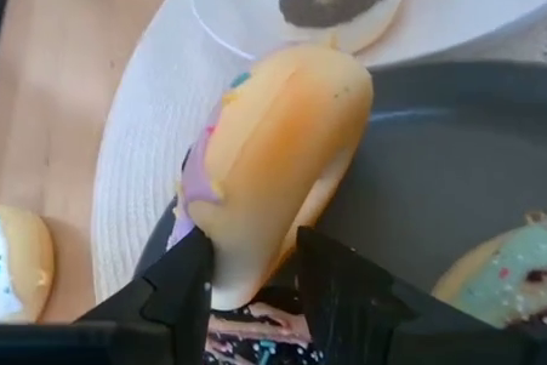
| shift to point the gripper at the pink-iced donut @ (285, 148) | 0.00 meters right / 0.03 meters up |
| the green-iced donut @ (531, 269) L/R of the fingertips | Right |
